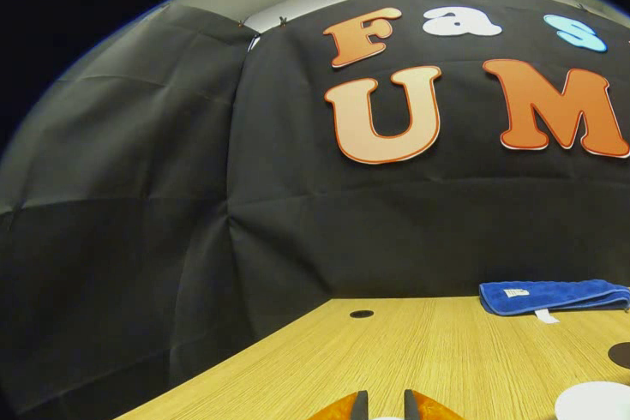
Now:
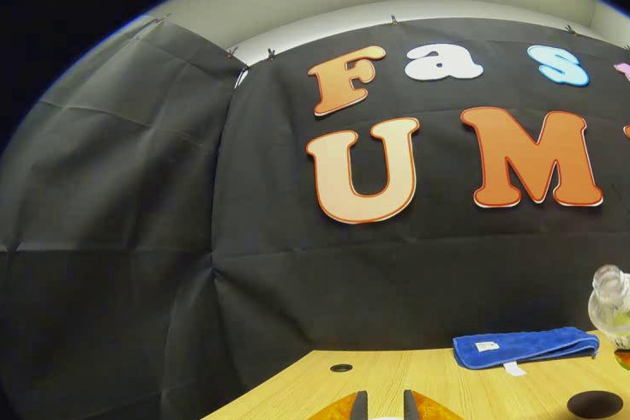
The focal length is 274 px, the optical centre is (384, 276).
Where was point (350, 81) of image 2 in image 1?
[367, 37]
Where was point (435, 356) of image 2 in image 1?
[460, 303]
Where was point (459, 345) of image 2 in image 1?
[487, 291]
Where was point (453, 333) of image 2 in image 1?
[480, 279]
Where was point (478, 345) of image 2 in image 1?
[507, 292]
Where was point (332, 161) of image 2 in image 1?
[351, 106]
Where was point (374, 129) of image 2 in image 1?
[394, 76]
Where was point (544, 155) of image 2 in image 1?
[570, 105]
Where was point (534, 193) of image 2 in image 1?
[562, 139]
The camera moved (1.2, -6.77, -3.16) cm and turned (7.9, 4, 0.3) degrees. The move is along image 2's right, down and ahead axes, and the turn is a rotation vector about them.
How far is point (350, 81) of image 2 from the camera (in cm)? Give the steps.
Match in image 1: (367, 37)
Lens distortion: too large to triangulate
Estimated depth: about 63.2 cm
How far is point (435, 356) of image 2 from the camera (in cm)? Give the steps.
Match in image 1: (460, 303)
Lens distortion: too large to triangulate
Estimated depth: about 66.7 cm
